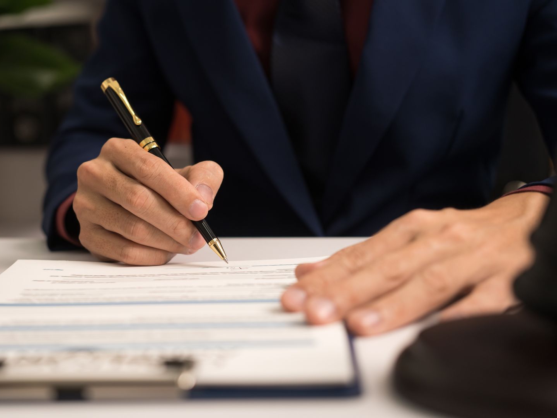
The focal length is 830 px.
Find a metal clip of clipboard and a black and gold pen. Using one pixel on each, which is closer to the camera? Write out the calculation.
Metal clip of clipboard: at (75, 379), depth ≈ 31.1 cm
Black and gold pen: at (151, 148), depth ≈ 51.1 cm
Depths: 31.1 < 51.1
Answer: metal clip of clipboard
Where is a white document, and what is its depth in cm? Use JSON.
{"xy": [125, 325], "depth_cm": 36.2}
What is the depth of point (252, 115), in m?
0.65
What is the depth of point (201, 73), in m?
0.68
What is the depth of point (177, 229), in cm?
48.4
